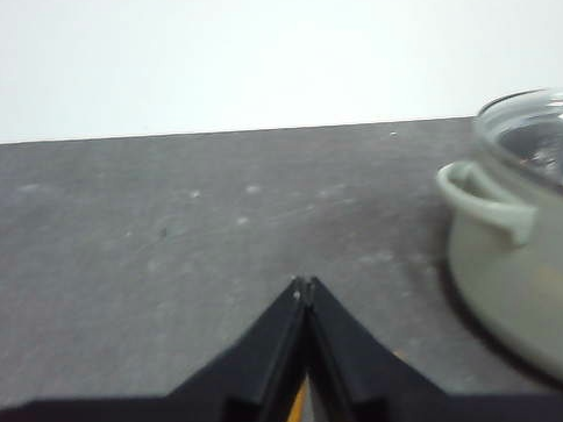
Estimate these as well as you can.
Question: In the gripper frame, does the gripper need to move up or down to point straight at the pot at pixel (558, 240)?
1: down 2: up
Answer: 1

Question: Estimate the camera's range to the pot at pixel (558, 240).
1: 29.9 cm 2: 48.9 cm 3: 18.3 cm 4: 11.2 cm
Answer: 1

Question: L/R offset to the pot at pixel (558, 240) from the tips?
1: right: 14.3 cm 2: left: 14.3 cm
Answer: 1

